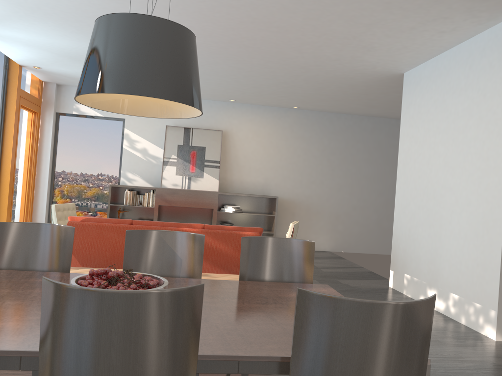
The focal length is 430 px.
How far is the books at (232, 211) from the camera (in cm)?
907.3
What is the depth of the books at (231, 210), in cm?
907.4
